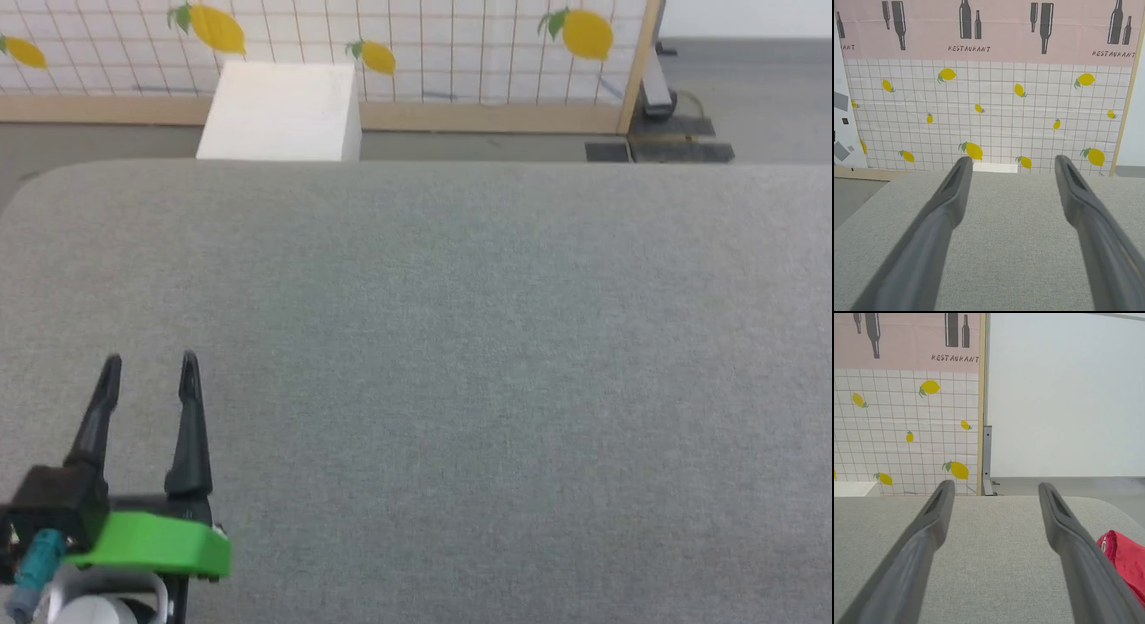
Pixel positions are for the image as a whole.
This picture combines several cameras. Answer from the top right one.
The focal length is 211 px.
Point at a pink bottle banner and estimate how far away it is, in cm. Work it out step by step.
Position in the image: (997, 26)
Endpoints: (839, 33), (1140, 33)
Span in the image = 1140 - 839 = 301 px
Physical span ~ 121.3 cm
Distance from the camera = focal length * physical span / span in the image = 211 * 121.3 / 301 = 85.0 cm
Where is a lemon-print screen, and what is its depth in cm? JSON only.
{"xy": [988, 112], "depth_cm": 93.9}
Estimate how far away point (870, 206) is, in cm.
39.6
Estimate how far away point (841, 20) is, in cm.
81.8
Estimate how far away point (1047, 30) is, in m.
0.808
